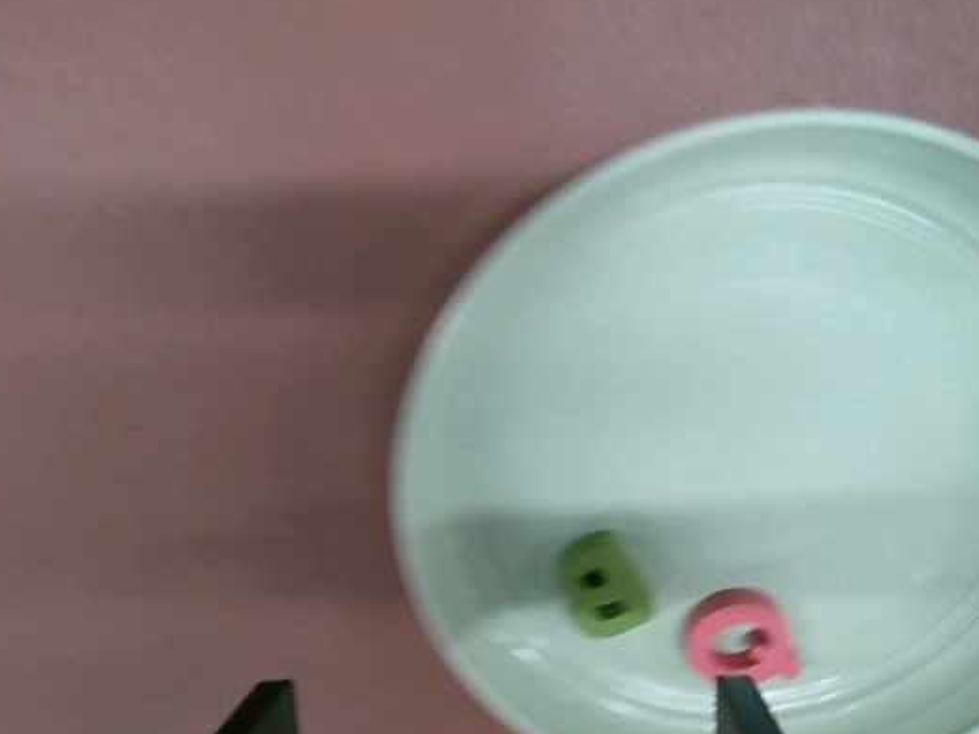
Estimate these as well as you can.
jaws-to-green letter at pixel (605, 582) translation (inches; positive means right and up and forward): (1, 0, 2)
